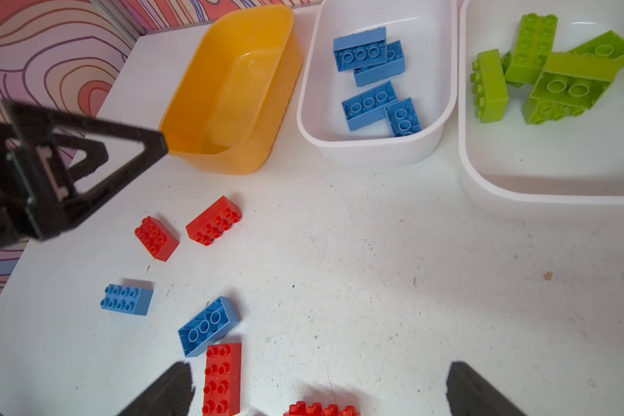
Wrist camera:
How far away does the end white tub at (576, 159) sit from the point where this was shot?
1. 104 mm
2. 164 mm
3. 260 mm
4. 413 mm
=> 3. 260 mm
Check: the end white tub at (576, 159) lies to the left of the end effector?
1. Yes
2. No
=> 2. No
